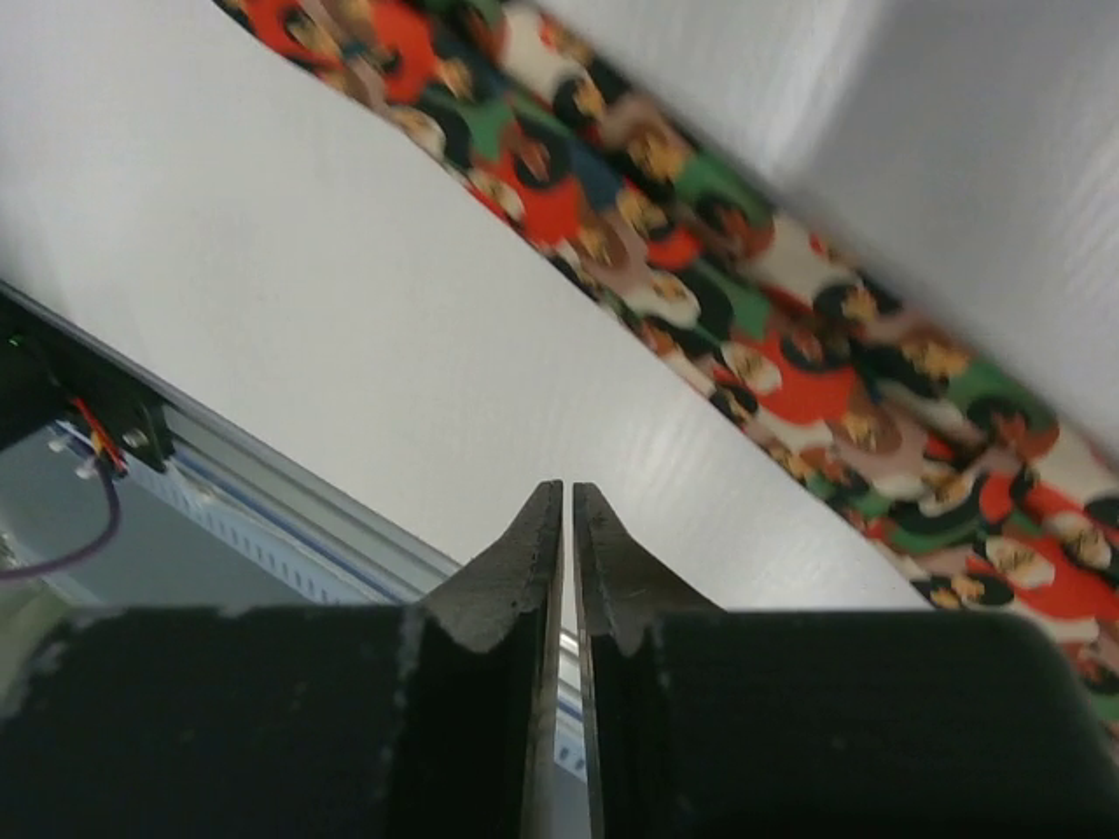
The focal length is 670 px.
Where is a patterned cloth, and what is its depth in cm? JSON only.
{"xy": [988, 502], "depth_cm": 17.7}
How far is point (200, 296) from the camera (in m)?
0.322
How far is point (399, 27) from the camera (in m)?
0.173
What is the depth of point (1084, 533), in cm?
17.6
